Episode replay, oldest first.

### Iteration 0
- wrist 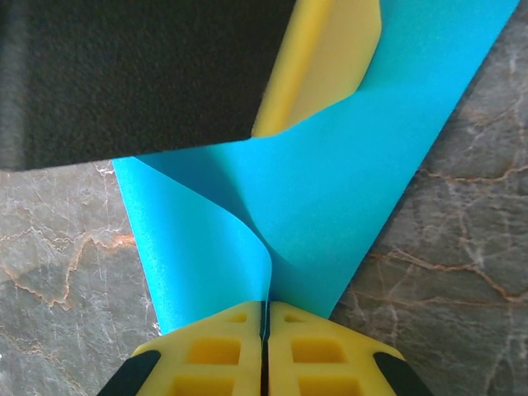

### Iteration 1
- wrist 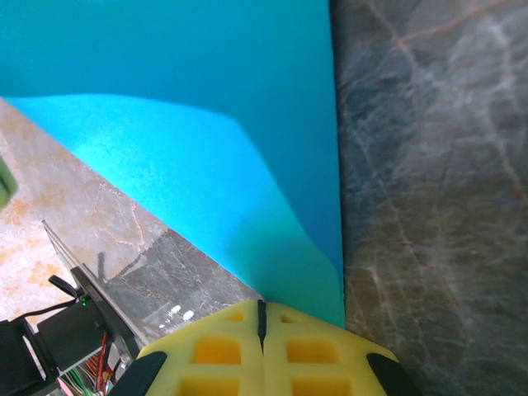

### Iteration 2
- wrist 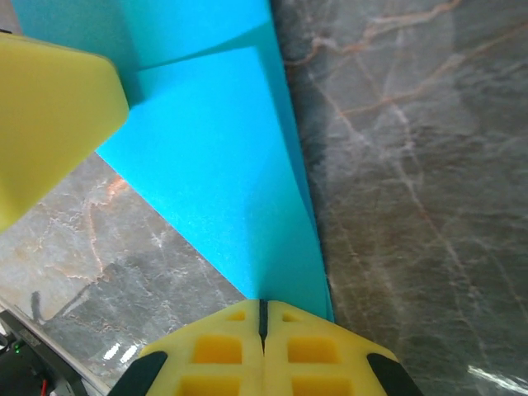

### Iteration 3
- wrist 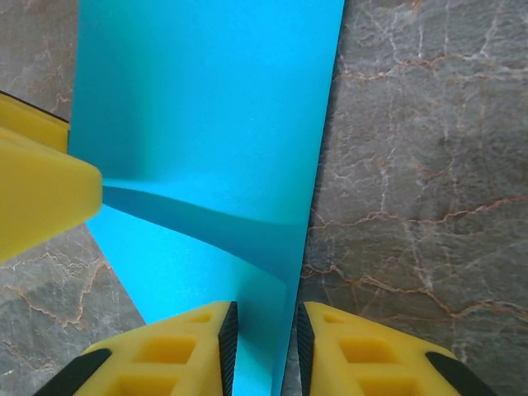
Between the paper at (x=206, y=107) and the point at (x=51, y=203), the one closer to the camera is the point at (x=51, y=203).
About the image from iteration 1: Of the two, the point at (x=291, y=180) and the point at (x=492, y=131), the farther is the point at (x=291, y=180).
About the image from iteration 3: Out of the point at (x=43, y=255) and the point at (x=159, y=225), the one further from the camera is the point at (x=43, y=255).
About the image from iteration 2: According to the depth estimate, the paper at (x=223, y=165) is 7.6 centimeters from the camera.
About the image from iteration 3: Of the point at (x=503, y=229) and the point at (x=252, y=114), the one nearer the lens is the point at (x=503, y=229).
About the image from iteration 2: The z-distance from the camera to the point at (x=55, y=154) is 6.5 centimeters.
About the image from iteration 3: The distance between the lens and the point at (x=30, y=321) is 20.6 centimeters.
